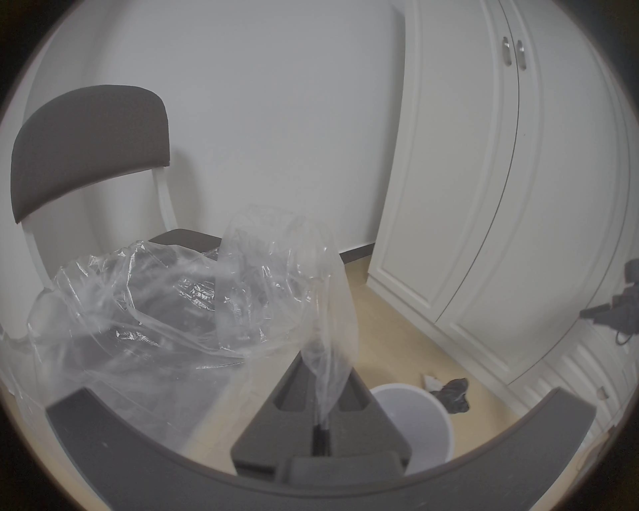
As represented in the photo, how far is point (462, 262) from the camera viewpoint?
458 mm

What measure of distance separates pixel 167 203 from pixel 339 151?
647 mm

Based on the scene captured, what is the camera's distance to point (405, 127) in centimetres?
48.6

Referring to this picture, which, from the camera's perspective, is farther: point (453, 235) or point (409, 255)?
point (409, 255)

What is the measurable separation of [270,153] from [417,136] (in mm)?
509

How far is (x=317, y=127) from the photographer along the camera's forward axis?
0.552 metres

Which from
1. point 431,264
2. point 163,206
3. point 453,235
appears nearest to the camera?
point 163,206

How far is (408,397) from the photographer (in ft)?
0.894

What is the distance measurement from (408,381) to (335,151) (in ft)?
3.016

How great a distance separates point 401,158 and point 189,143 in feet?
2.322

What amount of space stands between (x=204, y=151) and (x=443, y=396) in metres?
1.002

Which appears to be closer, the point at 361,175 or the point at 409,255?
the point at 409,255

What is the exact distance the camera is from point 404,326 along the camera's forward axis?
0.682 meters

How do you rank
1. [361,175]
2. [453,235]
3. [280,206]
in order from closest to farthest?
[453,235] → [280,206] → [361,175]

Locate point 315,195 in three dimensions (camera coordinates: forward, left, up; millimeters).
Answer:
(708, 16, 259)

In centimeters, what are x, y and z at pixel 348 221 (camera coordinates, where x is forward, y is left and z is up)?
(89.3, -15.4, 18.5)

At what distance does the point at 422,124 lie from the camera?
0.431 m

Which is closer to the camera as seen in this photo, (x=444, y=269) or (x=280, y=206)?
(x=444, y=269)

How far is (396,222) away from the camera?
0.647 m

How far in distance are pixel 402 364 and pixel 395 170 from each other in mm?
727

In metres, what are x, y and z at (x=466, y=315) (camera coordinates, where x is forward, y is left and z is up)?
(0.466, -0.513, -0.205)

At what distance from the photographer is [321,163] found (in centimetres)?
64.4

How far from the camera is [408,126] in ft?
1.558
